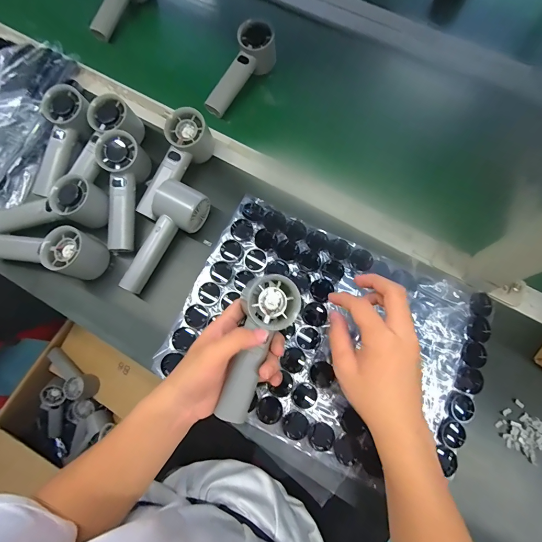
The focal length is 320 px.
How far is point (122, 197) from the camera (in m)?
0.42
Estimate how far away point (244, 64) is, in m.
0.49
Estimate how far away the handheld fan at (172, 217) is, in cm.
42.6
